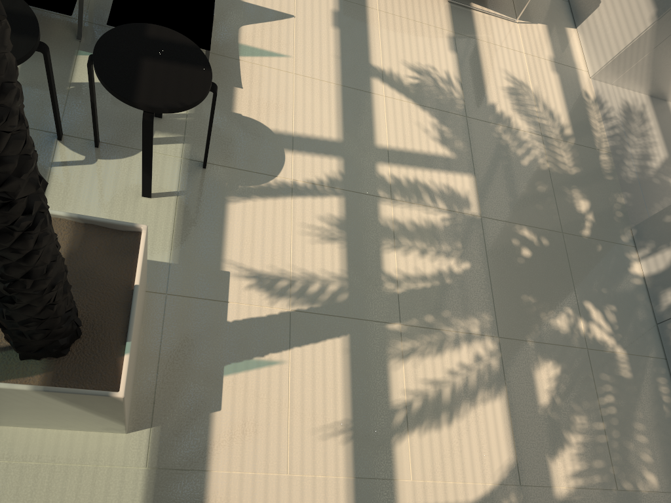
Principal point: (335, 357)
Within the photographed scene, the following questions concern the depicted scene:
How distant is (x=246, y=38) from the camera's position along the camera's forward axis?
4823mm

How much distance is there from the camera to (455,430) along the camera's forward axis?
3949mm

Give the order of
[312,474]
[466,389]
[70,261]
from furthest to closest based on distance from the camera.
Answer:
[466,389] → [312,474] → [70,261]

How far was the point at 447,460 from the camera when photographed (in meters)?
3.84

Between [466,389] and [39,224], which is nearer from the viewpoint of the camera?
[39,224]

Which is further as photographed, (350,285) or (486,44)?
(486,44)

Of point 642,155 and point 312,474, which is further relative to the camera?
point 642,155

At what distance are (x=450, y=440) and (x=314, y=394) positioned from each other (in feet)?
3.26

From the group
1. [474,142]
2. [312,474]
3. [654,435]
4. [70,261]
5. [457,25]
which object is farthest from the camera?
[457,25]

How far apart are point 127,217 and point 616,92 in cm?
542

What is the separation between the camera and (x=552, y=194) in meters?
5.24

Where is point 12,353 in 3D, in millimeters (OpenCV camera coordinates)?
(-1510, -18, 2668)

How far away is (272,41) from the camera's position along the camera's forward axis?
4.91 meters

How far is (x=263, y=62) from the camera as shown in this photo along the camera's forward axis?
4.77m

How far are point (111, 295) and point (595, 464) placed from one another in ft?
11.5

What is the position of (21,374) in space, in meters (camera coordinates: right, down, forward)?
(-1.46, 0.08, 2.66)

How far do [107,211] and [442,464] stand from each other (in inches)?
110

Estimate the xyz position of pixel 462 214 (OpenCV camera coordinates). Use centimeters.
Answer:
(106, -120, 479)

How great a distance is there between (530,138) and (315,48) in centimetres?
218

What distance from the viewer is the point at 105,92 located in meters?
4.17

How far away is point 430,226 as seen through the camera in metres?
4.62

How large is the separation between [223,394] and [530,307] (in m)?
2.59

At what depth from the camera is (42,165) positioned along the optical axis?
379cm
